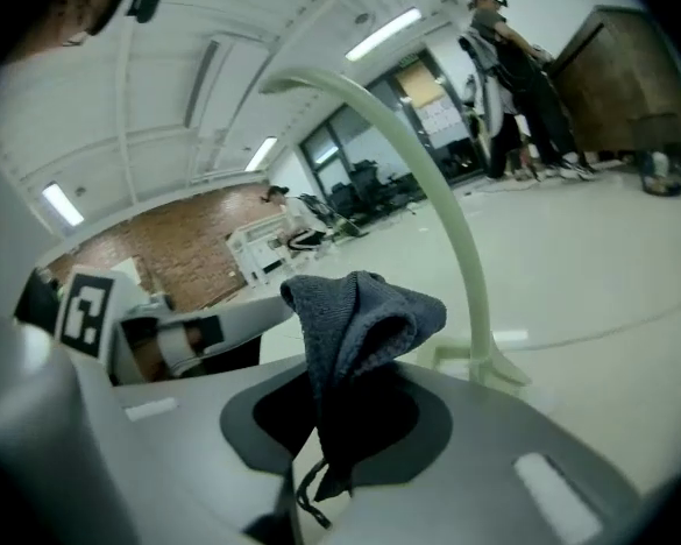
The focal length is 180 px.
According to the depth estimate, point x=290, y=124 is 3.11 m from the camera.
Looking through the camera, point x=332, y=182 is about 3.90 m away.
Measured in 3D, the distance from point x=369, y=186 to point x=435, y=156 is 1.39 m.
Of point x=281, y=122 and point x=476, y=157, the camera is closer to point x=476, y=157.
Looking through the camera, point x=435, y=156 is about 2.48 m away.
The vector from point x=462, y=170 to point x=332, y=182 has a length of 2.78 m.
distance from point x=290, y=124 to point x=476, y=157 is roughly 3.76 m
